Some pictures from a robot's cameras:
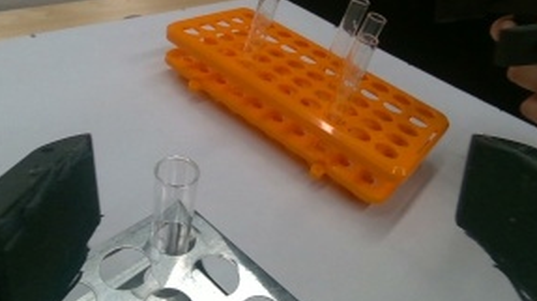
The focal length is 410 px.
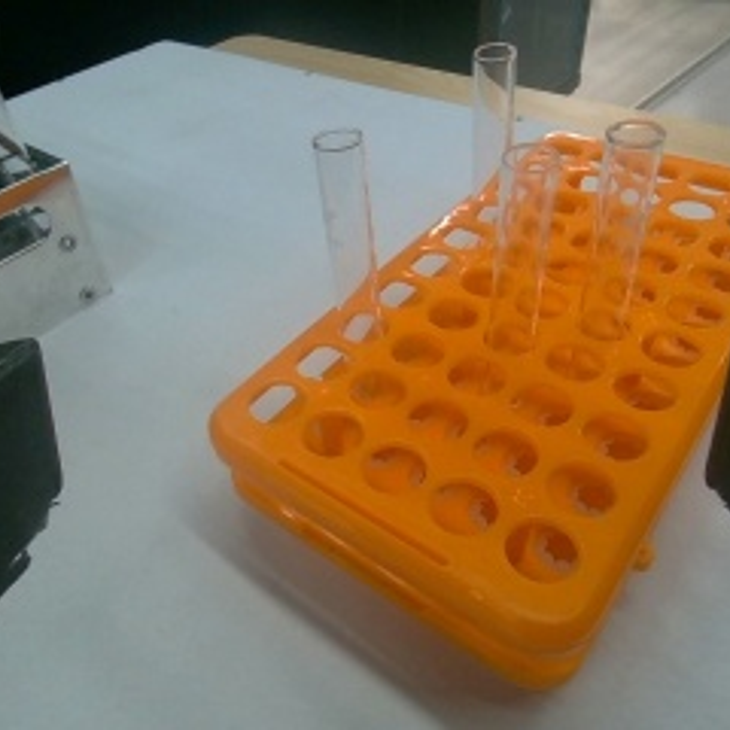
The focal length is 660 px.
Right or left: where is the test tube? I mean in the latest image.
right
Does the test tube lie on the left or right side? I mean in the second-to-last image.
left
